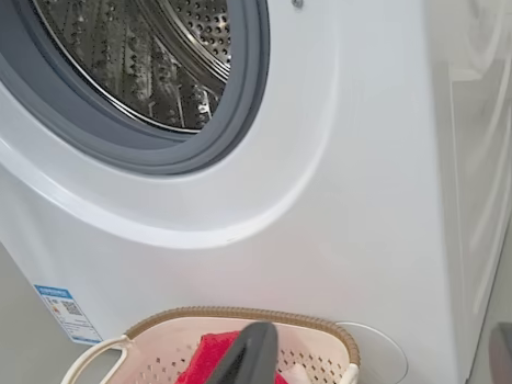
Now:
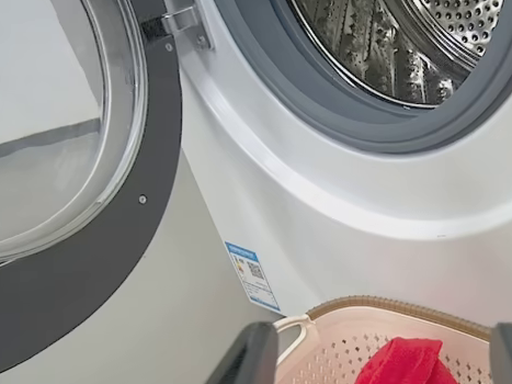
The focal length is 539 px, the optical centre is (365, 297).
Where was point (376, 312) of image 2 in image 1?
[192, 320]
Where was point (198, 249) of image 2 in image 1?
[12, 302]
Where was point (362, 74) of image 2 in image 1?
[148, 108]
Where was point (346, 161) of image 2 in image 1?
[136, 187]
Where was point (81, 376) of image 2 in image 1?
out of view
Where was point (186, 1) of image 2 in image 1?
out of view
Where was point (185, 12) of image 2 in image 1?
out of view
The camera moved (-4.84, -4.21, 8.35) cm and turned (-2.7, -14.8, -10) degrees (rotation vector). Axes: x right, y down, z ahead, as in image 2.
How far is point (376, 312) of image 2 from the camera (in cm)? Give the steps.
In image 1: (192, 320)
Lens distortion: small
Without the rotation = (192, 320) rotated by (2.7, 14.8, 10) degrees = (337, 277)
Parallax in x = 337 - 376 = -39 px
Pixels from centre = 337 - 365 = -28 px
Depth = (focal length * move right - pixels from centre * move ahead) / parallax = (539 * (-4.84) - (-28) * 8.35) / (-39) = (-2608.76 - (-233.8)) / (-39) = -2374.96 / (-39) = 60.9 cm
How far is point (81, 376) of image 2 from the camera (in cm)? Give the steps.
In image 1: out of view, so can't triangulate
Depth by eye ~ 85.7 cm
